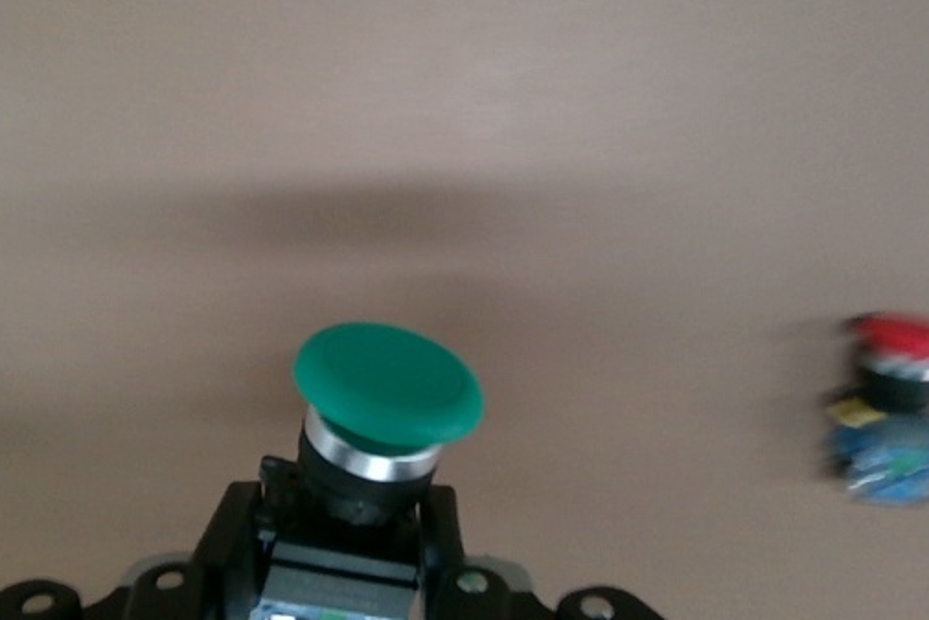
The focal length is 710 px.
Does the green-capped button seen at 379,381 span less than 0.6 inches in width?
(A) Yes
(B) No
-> B
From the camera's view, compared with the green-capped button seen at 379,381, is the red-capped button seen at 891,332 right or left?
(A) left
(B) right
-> B
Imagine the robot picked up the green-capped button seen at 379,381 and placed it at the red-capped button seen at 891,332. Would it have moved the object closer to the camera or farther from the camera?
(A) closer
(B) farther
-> B
